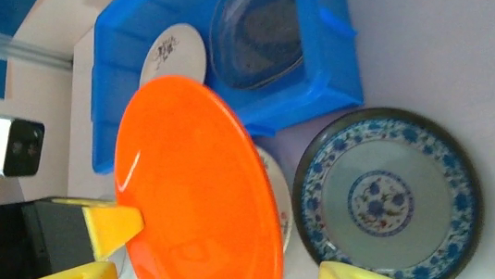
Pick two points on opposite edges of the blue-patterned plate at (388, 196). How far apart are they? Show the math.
Actual span ≈ 14.6 cm
Edges: (297, 171), (482, 215)
Span in the image = sqrt((482 - 297)^2 + (215 - 171)^2) = 190 px
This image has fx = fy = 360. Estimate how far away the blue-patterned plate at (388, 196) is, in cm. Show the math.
Depth = focal length * actual span / span in the image = 360 * 14.6 / 190 = 27.7 cm
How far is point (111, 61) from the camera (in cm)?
54.9
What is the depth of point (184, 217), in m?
0.227
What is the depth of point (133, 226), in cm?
24.6
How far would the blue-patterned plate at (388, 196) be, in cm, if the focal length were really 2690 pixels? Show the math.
Depth = focal length * actual span / span in the image = 2690 * 14.6 / 190 = 206.7 cm
